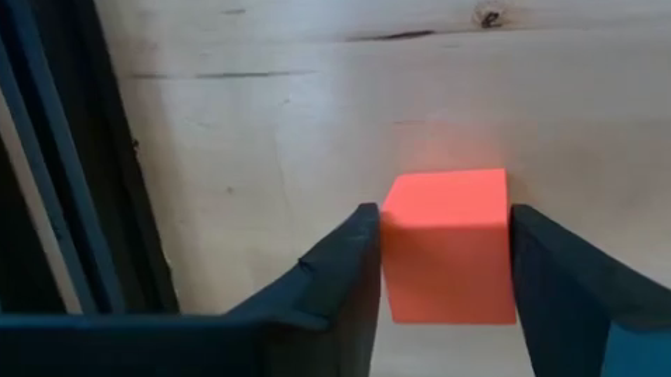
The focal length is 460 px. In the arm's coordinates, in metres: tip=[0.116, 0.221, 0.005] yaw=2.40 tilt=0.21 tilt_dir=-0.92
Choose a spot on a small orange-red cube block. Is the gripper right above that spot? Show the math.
Small orange-red cube block: pixel (445, 210)
Going straight down, the gripper lands at: (447, 228)
Error right in the picture: about 0.000 m
Error up in the picture: about 0.007 m
Picture right, in the arm's axes = (cos(yaw), sin(yaw)) = (cos(2.40), sin(2.40)) = (-0.737, 0.675)
Picture up, in the arm's axes = (-sin(yaw), cos(yaw)) = (-0.675, -0.737)
Move = error right * picture right + error up * picture up = 0.000 * (-0.737, 0.675) + 0.007 * (-0.675, -0.737) = (-0.005, -0.005) m
New position = tip + move = (0.116, 0.221) + (-0.005, -0.005) = (0.111, 0.216) m
Length of the move = sqrt((-0.005)^2 + (-0.005)^2) = 0.007 m
Lined up (within 0.02 m)? 0.007 < 0.02, so yes
